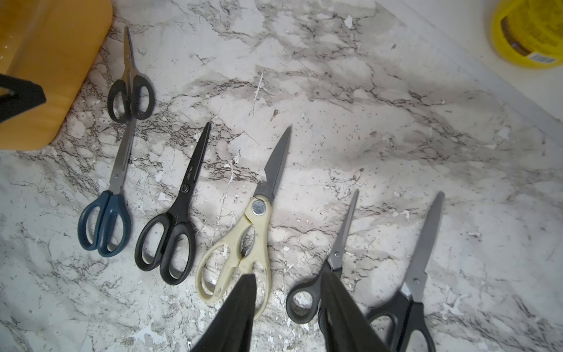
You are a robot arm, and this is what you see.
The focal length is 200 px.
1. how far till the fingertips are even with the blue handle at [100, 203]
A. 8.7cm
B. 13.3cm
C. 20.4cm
B
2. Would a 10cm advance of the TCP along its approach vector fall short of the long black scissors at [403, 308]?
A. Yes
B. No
B
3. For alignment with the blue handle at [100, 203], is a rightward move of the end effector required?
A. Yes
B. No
B
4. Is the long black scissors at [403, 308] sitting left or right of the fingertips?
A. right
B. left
A
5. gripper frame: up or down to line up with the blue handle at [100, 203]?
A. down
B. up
A
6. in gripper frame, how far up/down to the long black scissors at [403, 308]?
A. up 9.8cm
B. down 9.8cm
B
